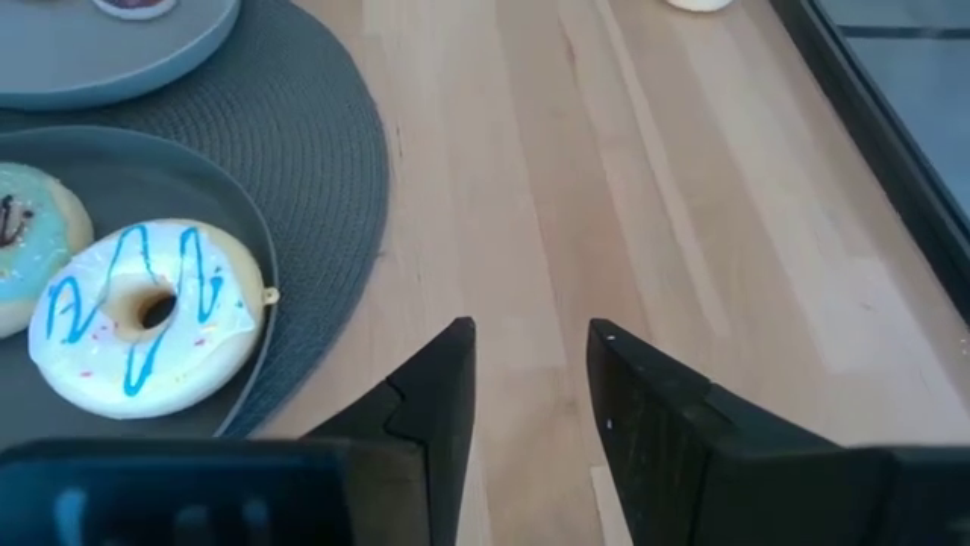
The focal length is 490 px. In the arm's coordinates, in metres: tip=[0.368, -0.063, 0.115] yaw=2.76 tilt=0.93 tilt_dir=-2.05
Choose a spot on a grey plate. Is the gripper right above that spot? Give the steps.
Grey plate: pixel (137, 176)
Where the gripper would land: (474, 463)
Gap right in the picture: about -0.176 m
Gap up in the picture: about 0.129 m
Picture right, in the arm's axes = (cos(yaw), sin(yaw)) = (cos(2.76), sin(2.76)) = (-0.928, 0.372)
Picture up, in the arm's axes = (-sin(yaw), cos(yaw)) = (-0.372, -0.928)
Move = gap right * picture right + gap up * picture up = -0.176 * (-0.928, 0.372) + 0.129 * (-0.372, -0.928) = (0.115, -0.185) m
Target = tip + move = (0.368, -0.063) + (0.115, -0.185) = (0.483, -0.248) m
Length of the move = sqrt(0.115^2 + (-0.185)^2) = 0.218 m
Lined up (within 0.02 m)? 0.218 >= 0.02, so no
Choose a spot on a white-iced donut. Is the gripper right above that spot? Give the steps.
White-iced donut: pixel (129, 369)
Where the gripper would land: (474, 463)
Gap right in the picture: about -0.130 m
Gap up in the picture: about 0.021 m
Picture right, in the arm's axes = (cos(yaw), sin(yaw)) = (cos(2.76), sin(2.76)) = (-0.928, 0.372)
Picture up, in the arm's axes = (-sin(yaw), cos(yaw)) = (-0.372, -0.928)
Move = gap right * picture right + gap up * picture up = -0.130 * (-0.928, 0.372) + 0.021 * (-0.372, -0.928) = (0.113, -0.068) m
Target = tip + move = (0.368, -0.063) + (0.113, -0.068) = (0.481, -0.131) m
Length of the move = sqrt(0.113^2 + (-0.068)^2) = 0.132 m
Lined up (within 0.02 m)? 0.132 >= 0.02, so no
